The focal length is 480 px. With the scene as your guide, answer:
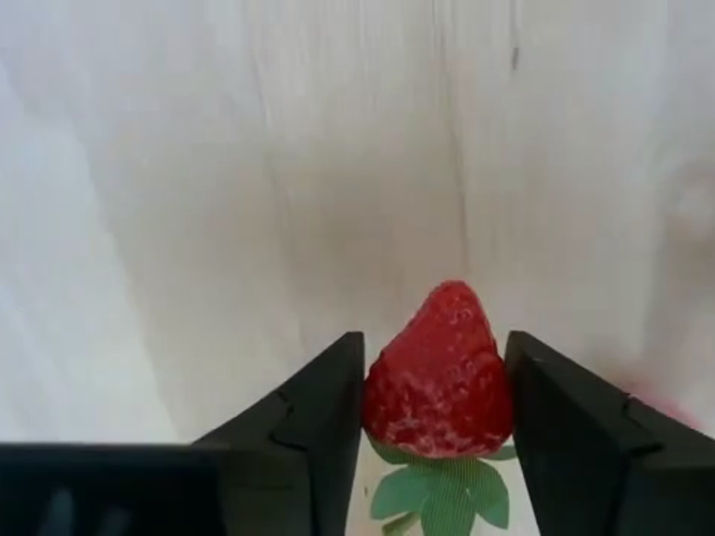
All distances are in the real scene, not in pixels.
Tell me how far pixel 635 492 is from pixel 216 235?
0.10m

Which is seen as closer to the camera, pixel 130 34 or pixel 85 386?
pixel 130 34

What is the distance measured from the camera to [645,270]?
0.393 ft

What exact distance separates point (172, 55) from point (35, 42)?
3.1cm

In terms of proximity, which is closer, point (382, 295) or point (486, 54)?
point (486, 54)

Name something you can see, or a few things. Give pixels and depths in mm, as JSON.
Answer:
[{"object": "leafy cap", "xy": [443, 492], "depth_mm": 95}, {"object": "red strawberry", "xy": [437, 378], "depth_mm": 84}]

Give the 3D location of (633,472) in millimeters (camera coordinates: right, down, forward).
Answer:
(32, 24, 53)

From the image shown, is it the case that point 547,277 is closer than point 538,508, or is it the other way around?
point 538,508

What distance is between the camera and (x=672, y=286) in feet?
0.40

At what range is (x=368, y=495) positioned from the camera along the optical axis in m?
0.15

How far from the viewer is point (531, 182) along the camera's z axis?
0.12m

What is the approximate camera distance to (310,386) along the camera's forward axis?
0.252ft

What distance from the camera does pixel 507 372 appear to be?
0.300 ft

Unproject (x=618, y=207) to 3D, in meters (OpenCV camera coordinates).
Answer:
(0.065, -0.015, 0.115)

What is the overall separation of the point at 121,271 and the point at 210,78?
0.184ft

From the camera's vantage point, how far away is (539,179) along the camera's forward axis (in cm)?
11.4

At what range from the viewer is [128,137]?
11.9cm
